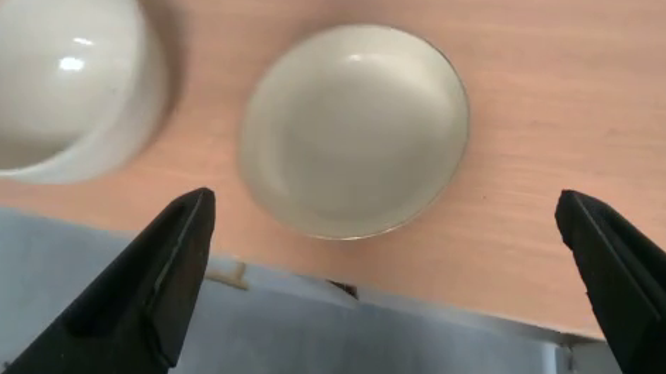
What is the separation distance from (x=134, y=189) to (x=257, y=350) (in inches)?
30.94

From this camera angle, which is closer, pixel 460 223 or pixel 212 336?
pixel 460 223

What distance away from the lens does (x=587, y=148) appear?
28.0cm

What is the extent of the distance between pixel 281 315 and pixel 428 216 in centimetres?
83.5

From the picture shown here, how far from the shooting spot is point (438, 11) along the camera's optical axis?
338 mm

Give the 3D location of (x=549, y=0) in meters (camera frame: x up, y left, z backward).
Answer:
(0.129, -0.151, -0.321)

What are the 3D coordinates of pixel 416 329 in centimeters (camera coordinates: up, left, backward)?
(-30.8, -18.1, -97.5)

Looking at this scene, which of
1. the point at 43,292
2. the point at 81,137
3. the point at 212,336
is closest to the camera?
the point at 81,137

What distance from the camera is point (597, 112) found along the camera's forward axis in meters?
0.285

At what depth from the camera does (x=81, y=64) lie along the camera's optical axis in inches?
14.80

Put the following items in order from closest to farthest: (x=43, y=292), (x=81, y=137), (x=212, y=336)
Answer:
(x=81, y=137) < (x=43, y=292) < (x=212, y=336)

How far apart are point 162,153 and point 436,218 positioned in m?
0.212

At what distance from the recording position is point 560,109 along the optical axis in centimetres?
29.1

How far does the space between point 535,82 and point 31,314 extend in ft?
2.636

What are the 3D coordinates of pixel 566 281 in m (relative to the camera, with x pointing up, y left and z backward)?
(-0.055, -0.135, -0.258)

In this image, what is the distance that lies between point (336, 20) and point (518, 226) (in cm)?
20.2

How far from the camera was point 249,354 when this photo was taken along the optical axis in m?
1.049

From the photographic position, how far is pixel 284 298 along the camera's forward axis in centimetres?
107.2

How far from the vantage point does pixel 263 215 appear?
1.055 feet

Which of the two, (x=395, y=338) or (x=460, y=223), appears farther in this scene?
(x=395, y=338)

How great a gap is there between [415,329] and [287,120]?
2.526 feet

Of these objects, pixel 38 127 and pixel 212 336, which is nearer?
pixel 38 127

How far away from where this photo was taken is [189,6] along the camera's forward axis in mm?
398
